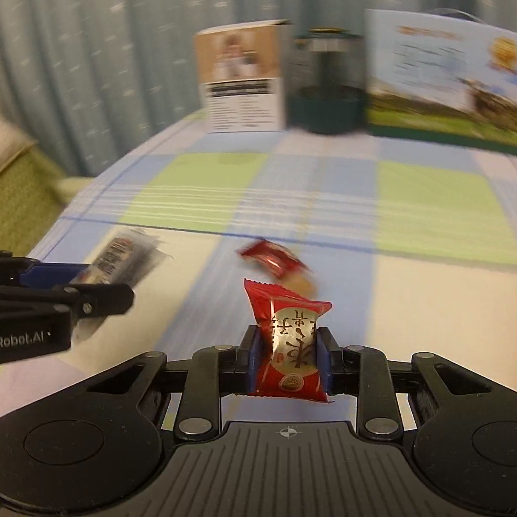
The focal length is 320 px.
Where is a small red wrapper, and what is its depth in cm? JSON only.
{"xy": [285, 316], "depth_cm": 13.6}
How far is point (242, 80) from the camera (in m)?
0.443
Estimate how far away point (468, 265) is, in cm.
24.6
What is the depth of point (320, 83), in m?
0.417
